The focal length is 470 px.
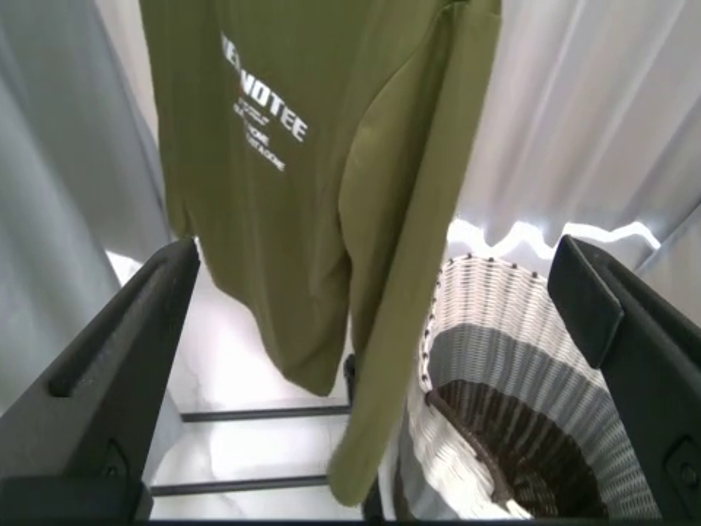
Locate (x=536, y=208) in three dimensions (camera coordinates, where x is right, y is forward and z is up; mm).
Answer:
(557, 1415, 165)

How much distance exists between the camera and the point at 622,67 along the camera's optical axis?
111.0cm

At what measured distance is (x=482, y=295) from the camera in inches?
33.11

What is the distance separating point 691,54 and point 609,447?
3.042 ft

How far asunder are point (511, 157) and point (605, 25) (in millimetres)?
361

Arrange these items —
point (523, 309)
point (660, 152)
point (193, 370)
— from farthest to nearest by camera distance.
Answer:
point (660, 152) > point (193, 370) > point (523, 309)

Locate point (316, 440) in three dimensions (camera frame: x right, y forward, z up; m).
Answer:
(-0.074, 0.980, -0.373)

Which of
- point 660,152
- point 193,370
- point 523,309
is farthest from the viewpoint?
point 660,152

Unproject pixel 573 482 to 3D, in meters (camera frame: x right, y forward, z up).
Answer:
(0.413, 0.870, -0.409)

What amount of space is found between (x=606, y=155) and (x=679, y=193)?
1.010 feet

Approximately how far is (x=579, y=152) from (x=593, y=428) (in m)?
0.772

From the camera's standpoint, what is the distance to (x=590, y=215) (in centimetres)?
145.9

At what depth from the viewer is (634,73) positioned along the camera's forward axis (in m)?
1.122

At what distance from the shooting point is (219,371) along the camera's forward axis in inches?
41.87

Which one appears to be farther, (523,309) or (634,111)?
(634,111)

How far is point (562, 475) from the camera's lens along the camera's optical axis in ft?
2.903

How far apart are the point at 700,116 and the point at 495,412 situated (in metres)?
0.951

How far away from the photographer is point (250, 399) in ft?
3.372

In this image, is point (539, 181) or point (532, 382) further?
point (539, 181)

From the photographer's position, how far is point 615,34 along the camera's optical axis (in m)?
1.048

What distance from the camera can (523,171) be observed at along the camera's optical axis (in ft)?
4.309

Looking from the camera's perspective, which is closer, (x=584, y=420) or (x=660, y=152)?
(x=584, y=420)

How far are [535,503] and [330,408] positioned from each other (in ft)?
1.444
